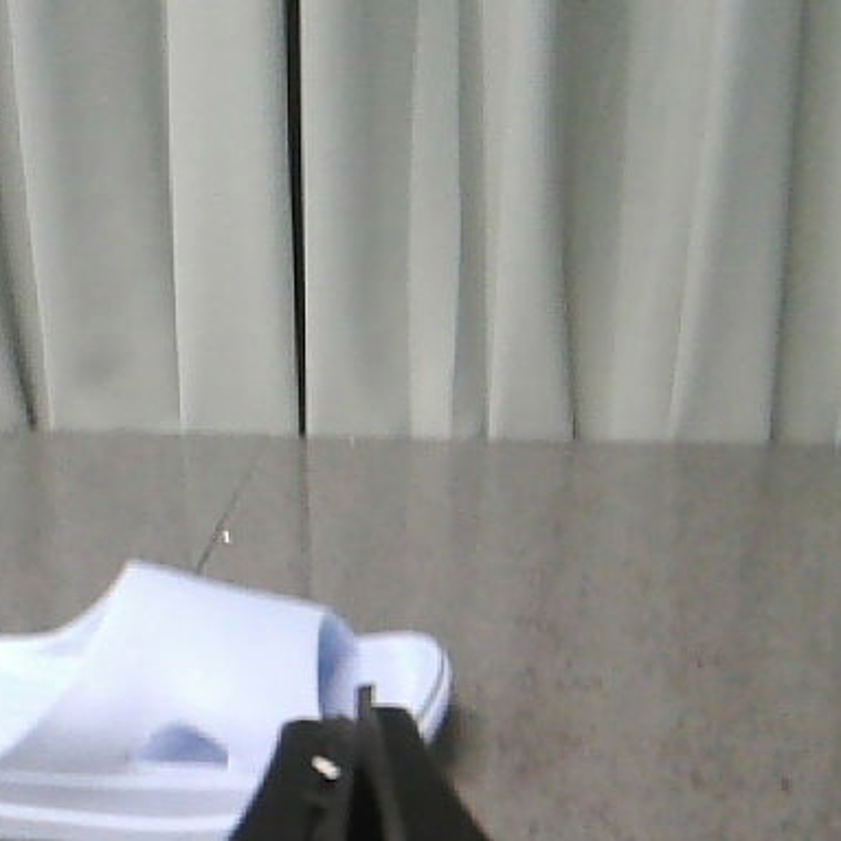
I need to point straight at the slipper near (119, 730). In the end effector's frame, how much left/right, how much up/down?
Shift 6.9 centimetres left and 11.2 centimetres down.
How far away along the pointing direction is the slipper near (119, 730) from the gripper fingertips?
Approximately 18.9 centimetres.
